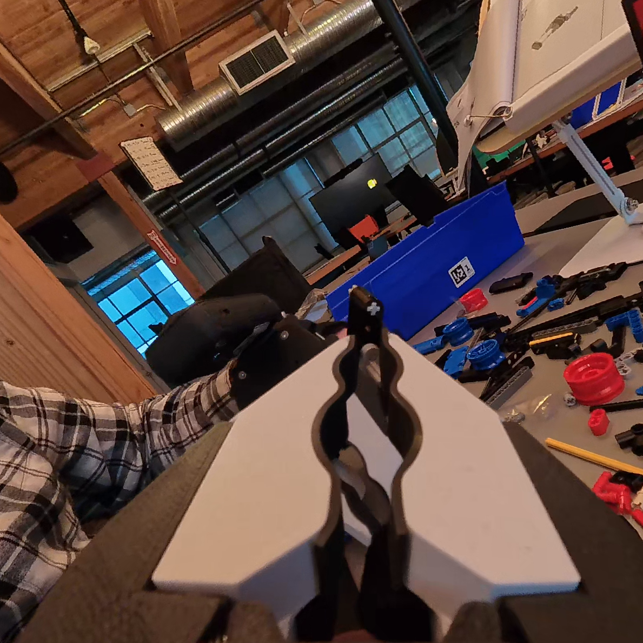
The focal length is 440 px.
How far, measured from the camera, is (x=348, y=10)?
5011mm

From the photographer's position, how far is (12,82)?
367.9cm

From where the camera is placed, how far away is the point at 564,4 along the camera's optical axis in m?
0.419

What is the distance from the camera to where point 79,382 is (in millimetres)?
789

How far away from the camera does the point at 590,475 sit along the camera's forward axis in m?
0.207

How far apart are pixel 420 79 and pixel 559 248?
0.854 metres

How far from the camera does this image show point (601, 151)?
2.273 m

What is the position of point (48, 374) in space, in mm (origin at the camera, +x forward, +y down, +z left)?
(782, 102, 448)

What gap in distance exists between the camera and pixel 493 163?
287.9cm

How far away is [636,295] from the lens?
0.327 meters

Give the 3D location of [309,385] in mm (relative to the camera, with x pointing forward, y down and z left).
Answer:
(105, 17, 2)

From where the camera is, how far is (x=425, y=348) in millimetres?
522

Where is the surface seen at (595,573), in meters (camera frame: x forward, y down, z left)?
(0.056, 0.038, -0.041)

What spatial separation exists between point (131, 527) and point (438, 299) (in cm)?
60.9
